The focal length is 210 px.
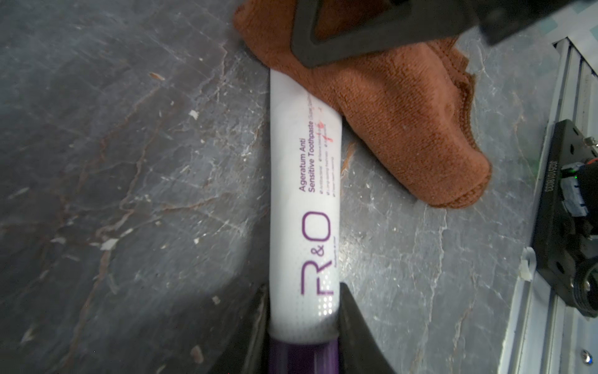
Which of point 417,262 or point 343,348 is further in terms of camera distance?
point 417,262

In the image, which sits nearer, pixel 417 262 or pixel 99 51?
pixel 99 51

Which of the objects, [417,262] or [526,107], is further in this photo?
[526,107]

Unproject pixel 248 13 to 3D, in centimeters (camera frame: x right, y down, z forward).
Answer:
(-2.5, -7.7, 10.2)

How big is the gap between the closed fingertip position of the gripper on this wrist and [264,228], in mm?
35

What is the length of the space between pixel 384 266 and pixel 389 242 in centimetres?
1.4

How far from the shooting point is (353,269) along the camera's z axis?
118 millimetres

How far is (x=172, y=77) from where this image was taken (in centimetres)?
10.9

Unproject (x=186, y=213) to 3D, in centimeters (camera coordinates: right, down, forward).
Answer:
(-5.2, 1.3, 9.6)

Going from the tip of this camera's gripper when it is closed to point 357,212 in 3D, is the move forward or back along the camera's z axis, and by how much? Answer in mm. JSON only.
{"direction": "forward", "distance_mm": 32}

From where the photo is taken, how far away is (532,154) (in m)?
0.219

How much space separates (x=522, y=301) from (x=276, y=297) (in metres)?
0.203

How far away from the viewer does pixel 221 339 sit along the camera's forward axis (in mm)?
89

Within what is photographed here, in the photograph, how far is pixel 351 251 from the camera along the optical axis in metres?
0.120

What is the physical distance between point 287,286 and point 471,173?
0.120 m

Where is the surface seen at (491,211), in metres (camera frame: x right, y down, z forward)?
(0.159, 0.022, 0.173)

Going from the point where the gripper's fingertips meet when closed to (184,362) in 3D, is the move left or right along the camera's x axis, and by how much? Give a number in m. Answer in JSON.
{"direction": "left", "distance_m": 0.046}

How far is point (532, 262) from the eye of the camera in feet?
0.568

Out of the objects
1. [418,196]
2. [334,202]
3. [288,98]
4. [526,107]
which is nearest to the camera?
[334,202]

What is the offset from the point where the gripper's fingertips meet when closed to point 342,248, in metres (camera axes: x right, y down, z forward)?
(0.024, -0.016, 0.023)

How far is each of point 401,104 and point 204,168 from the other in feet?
0.352

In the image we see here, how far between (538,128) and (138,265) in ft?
1.261

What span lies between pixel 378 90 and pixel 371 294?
10.5 centimetres

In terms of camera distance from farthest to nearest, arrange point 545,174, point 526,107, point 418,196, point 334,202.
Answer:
point 526,107, point 545,174, point 418,196, point 334,202

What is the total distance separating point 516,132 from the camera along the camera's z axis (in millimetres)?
219

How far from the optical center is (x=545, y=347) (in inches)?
6.17

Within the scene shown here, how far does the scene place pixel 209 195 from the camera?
0.101 m
